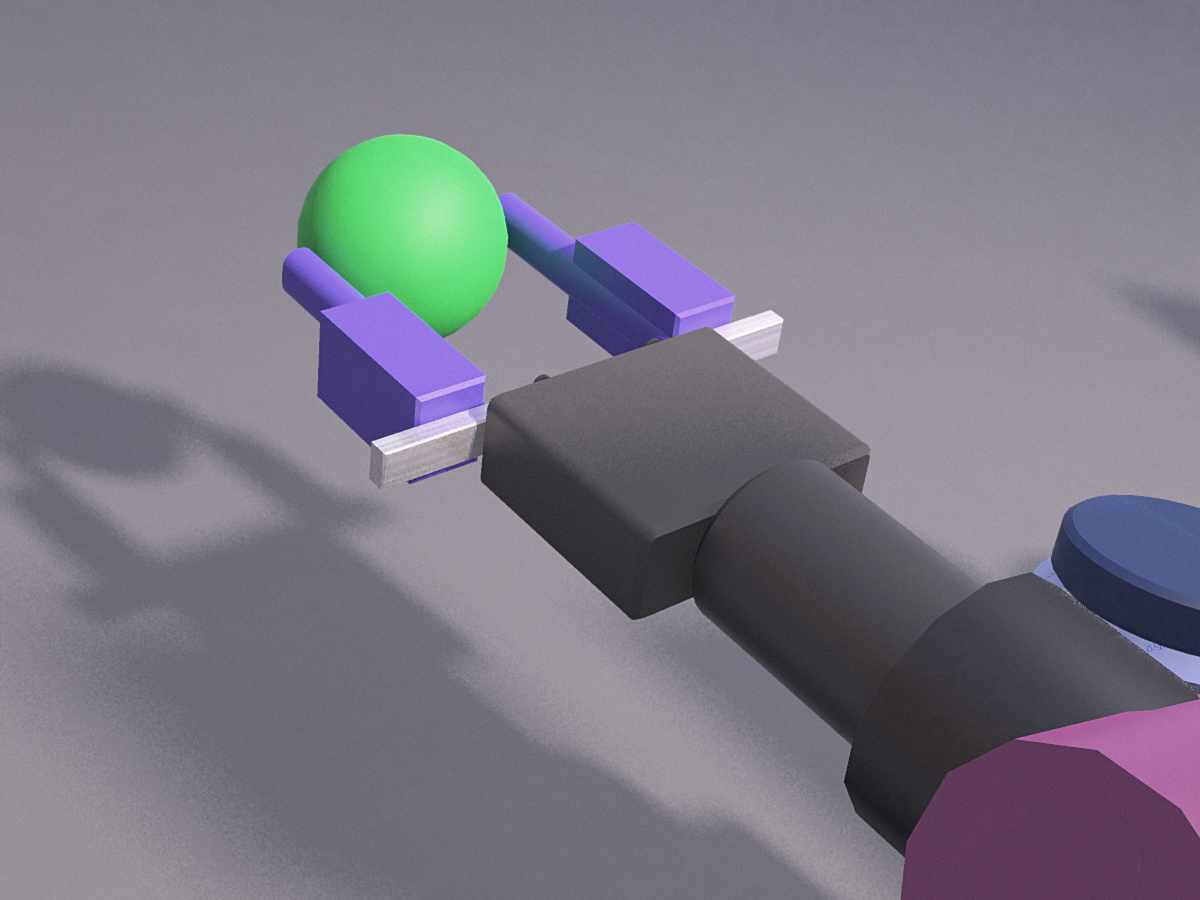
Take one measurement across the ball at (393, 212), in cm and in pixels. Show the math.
True size ≈ 5.4 cm
Edges: (326, 167), (498, 282)
Apparent size = √((498 − 326)² + (282 − 167)²) = 207 px
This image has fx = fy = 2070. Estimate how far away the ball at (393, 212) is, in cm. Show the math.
Depth = focal length × true size ÷ apparent size = 2070 × 5.4 ÷ 207 = 54.0 cm
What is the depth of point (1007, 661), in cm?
39.7
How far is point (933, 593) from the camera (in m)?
0.42
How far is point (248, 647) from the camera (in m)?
0.59
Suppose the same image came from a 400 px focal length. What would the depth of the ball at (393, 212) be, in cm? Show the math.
Depth = focal length × true size ÷ apparent size = 400 × 5.4 ÷ 207 = 10.4 cm
